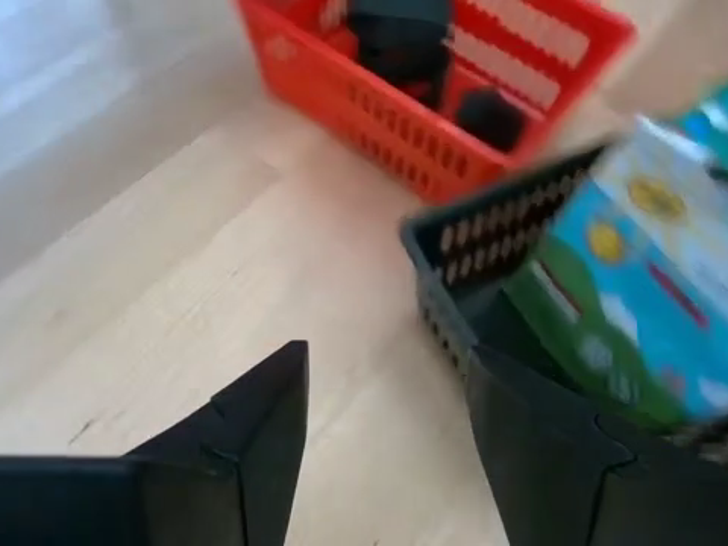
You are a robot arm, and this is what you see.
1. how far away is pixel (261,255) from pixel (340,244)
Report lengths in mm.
~35 millimeters
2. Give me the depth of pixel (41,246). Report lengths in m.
~0.205 meters
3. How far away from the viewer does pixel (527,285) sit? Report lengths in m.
~0.199 meters
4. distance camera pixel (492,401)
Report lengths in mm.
~91 millimeters
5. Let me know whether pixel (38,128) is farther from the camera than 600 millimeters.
no
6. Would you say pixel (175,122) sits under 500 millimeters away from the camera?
yes
